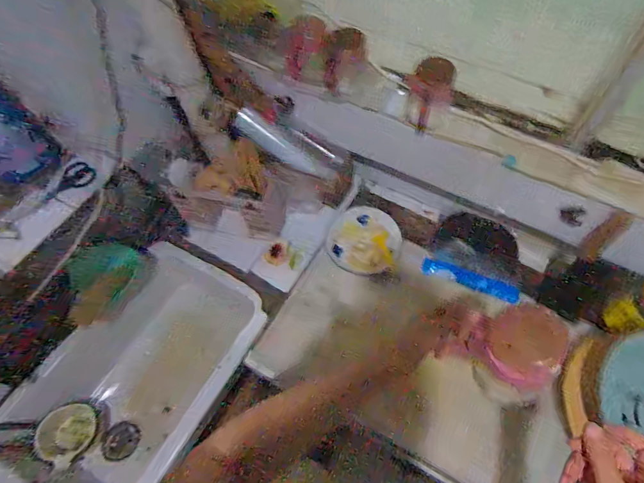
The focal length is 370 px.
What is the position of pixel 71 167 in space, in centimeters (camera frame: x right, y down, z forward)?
(-42.4, -12.6, 68.2)

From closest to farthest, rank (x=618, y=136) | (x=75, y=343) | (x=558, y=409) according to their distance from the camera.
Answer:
(x=618, y=136) → (x=558, y=409) → (x=75, y=343)

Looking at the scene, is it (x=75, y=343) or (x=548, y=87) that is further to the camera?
(x=75, y=343)

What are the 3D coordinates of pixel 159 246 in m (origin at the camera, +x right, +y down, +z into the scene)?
(-0.357, 0.013, 0.863)

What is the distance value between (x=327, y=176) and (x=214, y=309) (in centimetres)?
43.1

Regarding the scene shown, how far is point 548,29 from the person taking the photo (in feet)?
1.88

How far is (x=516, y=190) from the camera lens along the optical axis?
760 millimetres

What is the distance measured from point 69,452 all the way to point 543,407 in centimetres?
102.0

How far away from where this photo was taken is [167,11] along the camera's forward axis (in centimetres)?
68.1

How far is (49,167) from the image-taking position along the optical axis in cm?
65.8

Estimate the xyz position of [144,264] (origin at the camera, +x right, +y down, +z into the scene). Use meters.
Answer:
(-0.385, 0.052, 0.857)

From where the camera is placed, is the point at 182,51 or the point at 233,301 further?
the point at 233,301

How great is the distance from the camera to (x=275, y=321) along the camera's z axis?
86.9 cm

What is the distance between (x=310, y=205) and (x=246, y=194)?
0.16 m

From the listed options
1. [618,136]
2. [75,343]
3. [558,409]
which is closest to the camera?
[618,136]

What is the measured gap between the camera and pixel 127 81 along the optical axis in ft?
2.26

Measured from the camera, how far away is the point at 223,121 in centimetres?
83.8

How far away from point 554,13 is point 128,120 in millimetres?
763

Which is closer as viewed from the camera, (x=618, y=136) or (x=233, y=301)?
(x=618, y=136)

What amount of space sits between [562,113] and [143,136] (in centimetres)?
79.8

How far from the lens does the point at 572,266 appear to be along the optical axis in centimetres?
72.9

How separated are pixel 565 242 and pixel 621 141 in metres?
0.22

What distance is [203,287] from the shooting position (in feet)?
3.04
